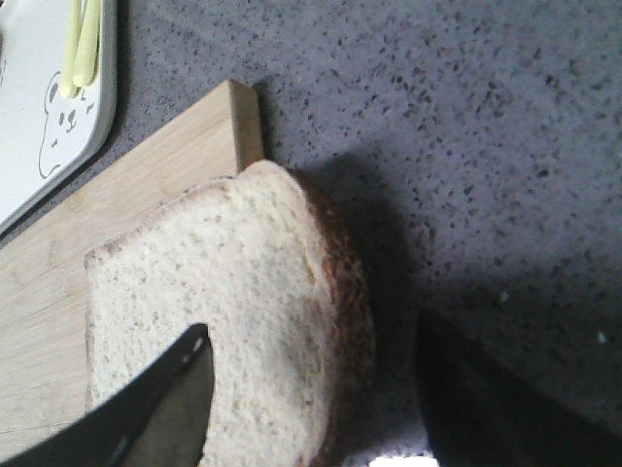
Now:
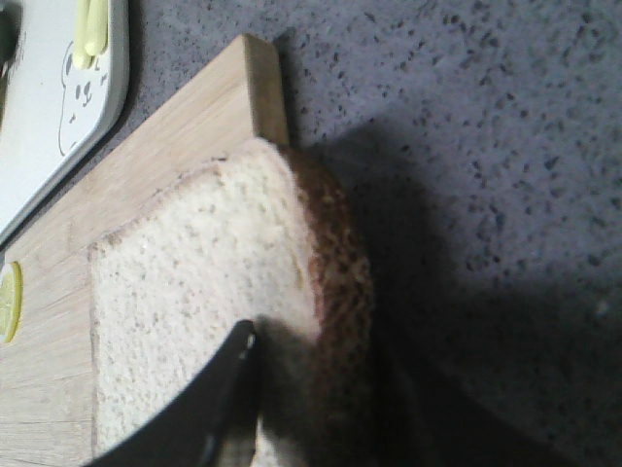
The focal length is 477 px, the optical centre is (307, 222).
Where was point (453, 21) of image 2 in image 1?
[398, 81]
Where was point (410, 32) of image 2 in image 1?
[366, 87]
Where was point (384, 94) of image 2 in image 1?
[345, 134]
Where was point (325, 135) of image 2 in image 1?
[296, 165]
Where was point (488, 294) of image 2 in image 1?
[422, 290]
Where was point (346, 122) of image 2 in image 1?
[314, 154]
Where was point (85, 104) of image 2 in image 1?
[68, 130]
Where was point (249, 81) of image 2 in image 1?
[233, 118]
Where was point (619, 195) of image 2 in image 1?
[513, 213]
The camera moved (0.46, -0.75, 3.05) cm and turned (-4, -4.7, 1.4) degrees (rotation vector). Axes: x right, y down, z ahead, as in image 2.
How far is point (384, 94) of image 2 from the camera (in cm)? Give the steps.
Match in image 1: (345, 134)
Lens distortion: small
Without the rotation = (345, 134) rotated by (4, 4.7, -1.4) degrees = (383, 97)
Shift in y = 97 - 94 = 3 px, too small to triangulate
Depth by eye ≈ 14.4 cm
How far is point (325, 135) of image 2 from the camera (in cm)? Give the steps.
Match in image 1: (296, 165)
Lens distortion: small
Without the rotation = (296, 165) rotated by (4, 4.7, -1.4) degrees = (333, 131)
Shift in x = 333 - 325 = 8 px, too small to triangulate
Depth by eye ≈ 16.1 cm
